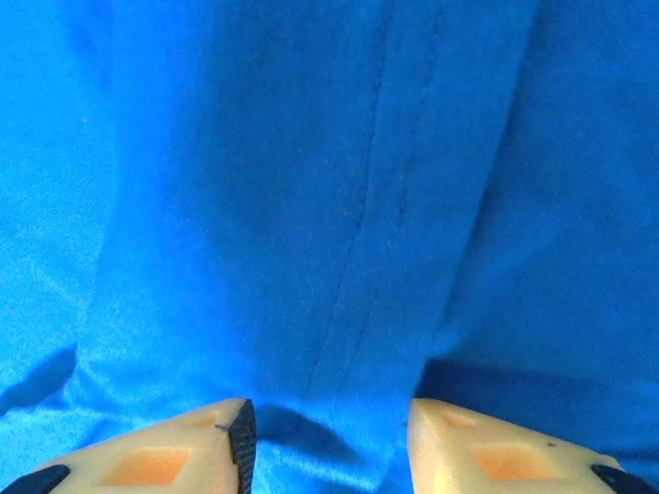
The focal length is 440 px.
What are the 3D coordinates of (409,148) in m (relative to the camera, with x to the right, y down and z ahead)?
(0.014, -0.017, 0.077)

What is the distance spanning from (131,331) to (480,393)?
0.278 ft

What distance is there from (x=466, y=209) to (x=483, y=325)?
0.025 metres

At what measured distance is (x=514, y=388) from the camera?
0.092 metres

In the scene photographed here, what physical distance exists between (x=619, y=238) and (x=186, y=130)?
0.083 metres

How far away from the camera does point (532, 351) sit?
8.6cm

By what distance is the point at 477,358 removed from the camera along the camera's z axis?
0.091 m

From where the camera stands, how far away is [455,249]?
8.2 cm

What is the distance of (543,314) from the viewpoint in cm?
8.3

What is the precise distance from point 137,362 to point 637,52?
0.121 meters

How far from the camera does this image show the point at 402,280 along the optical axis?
0.282ft

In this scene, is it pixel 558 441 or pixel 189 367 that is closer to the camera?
pixel 558 441

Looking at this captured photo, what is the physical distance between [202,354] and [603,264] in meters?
0.088

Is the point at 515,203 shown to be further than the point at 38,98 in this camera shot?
No

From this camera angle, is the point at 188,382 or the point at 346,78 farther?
the point at 188,382

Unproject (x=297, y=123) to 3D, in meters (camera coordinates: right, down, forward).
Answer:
(-0.006, -0.023, 0.082)

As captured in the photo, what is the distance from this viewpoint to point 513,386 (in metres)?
0.092

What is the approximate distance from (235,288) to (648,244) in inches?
3.11

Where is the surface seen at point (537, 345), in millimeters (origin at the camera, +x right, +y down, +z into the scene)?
(41, 19, 85)

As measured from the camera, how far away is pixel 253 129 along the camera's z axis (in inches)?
3.30

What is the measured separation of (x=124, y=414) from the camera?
0.122 meters
